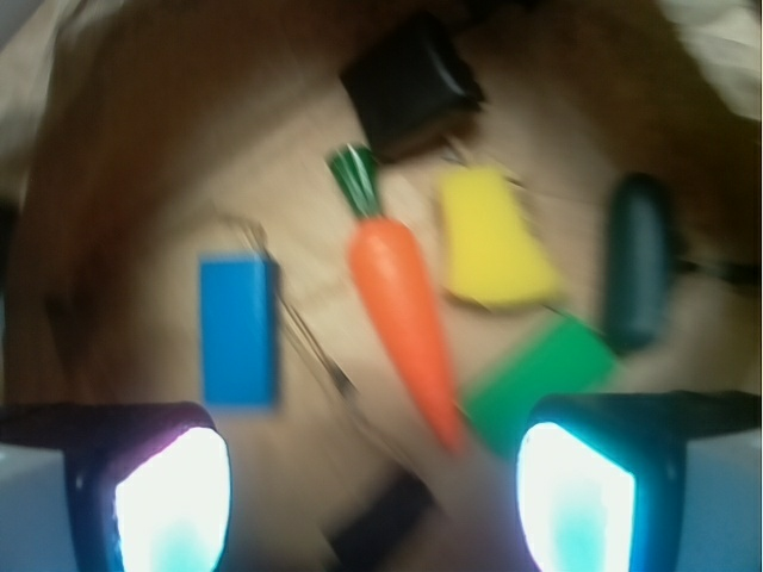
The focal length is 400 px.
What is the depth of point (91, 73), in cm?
11.4
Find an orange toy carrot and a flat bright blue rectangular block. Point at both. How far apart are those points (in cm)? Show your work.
Orange toy carrot: pixel (403, 319), depth: about 15.6 cm
Flat bright blue rectangular block: pixel (241, 330), depth: about 15.6 cm
Offset in the image plane: about 6.5 cm
Depth offset = 15.6 - 15.6 = 0.0 cm
Total distance = sqrt(offset in the image plane^2 + depth offset^2) = sqrt(6.5^2 + 0.0^2) = 6.5 cm
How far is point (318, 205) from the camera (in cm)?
17.6
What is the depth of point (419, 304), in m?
0.157
